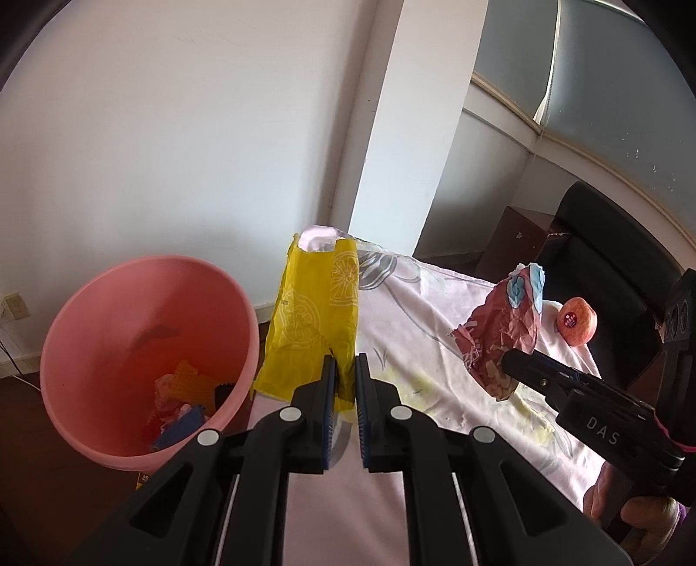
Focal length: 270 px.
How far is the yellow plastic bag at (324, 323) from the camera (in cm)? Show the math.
Actual span ≈ 4.4 cm
Endpoints: (271, 320), (356, 326)
Span in pixels = √((356 − 271)² + (326 − 320)²) = 85 px
Distance from the camera = focal length × actual span ÷ span in pixels = 270 × 4.4 ÷ 85 = 14.0 cm
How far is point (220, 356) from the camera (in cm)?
30.5
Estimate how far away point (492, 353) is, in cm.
16.7
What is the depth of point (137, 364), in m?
0.271
